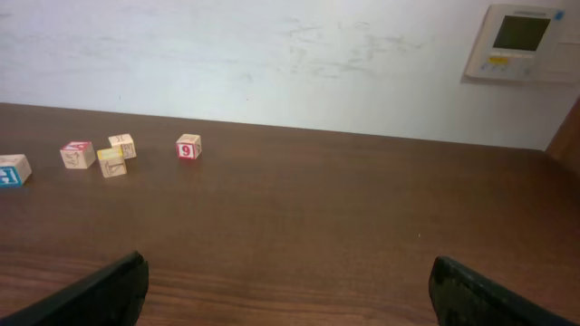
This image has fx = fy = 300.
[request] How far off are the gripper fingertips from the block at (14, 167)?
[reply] About 17.6 inches.
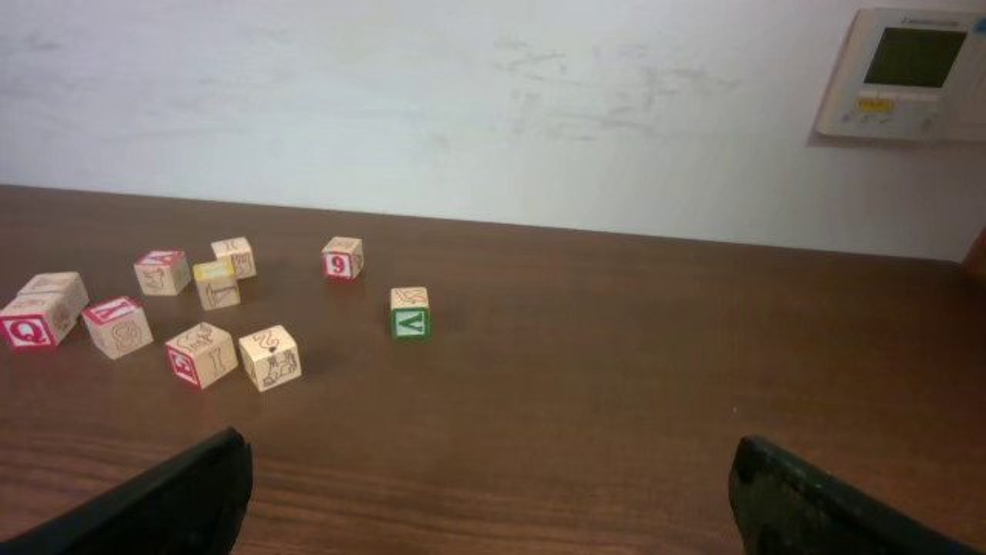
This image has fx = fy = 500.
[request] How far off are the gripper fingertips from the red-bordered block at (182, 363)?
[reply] About 12.7 inches.
